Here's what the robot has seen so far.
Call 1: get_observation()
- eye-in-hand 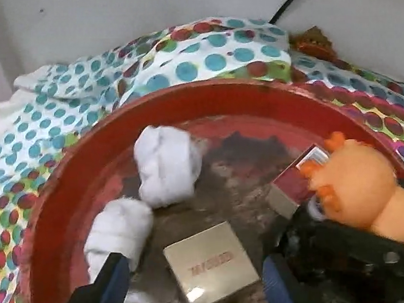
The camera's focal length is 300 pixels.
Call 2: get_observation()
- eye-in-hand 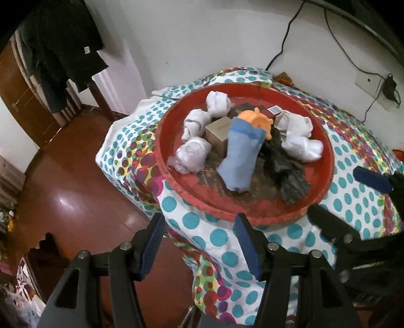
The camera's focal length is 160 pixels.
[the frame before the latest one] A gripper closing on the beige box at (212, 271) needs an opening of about 1.8 inches.
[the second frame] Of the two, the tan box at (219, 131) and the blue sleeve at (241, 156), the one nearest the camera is the blue sleeve.
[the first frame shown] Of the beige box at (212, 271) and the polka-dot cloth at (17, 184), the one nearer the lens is the beige box.
